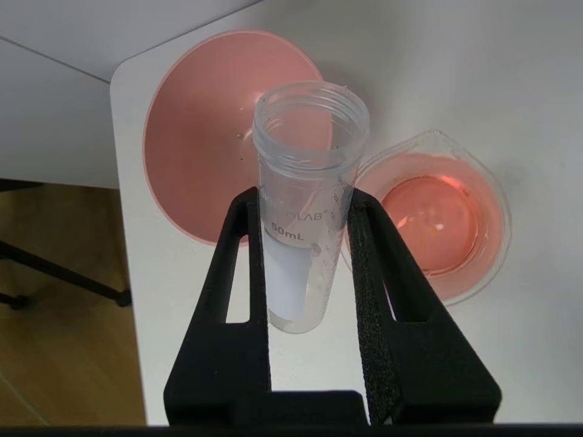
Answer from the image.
(1) Tell me how far into the scene point [71, 415] sits, measured from the camera.
a: 145 cm
b: 81 cm
Solution: a
(2) Give the depth of point [338, 158] relative to the camera.
a: 10 cm
b: 17 cm
Solution: a
(3) Camera-to-point [419, 136] range?
a: 48 cm
b: 78 cm
c: 127 cm
d: 30 cm
Solution: d
(4) Give me the depth of point [206, 264].
a: 59 cm
b: 22 cm
c: 96 cm
d: 36 cm
Solution: d
(5) Point [71, 415] and point [419, 136]: distance?
a: 120 cm
b: 169 cm
c: 86 cm
Solution: b
(6) How far back from the lens is point [255, 203]?
a: 21 cm
b: 12 cm
Solution: b
(7) Which is farther out, point [69, 182] or point [306, 34]?
a: point [69, 182]
b: point [306, 34]
Solution: a
